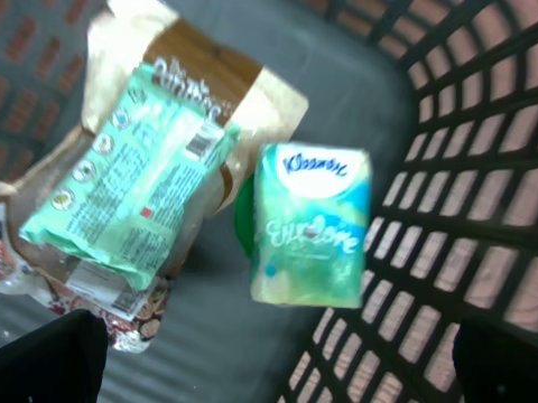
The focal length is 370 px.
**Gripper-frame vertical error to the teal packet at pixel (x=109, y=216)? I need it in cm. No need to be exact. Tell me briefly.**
Go 3 cm down.

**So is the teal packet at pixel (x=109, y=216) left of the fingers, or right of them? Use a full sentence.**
To center on the teal packet at pixel (x=109, y=216), the arm must translate left.

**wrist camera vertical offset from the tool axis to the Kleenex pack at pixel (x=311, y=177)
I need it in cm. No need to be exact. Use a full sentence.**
According to the wrist camera, the Kleenex pack sits relative to the claw's center line at 1 cm up.

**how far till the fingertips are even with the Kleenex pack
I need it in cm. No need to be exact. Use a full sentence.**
Ignoring sideways offset, the Kleenex pack is ahead of the fingertips along the gripper's pointing direction by 8 cm.

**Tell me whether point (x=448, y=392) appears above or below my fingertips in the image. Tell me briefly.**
Point (x=448, y=392) appears below the fingertips in the image.

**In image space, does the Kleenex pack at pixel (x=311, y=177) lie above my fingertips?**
Yes.

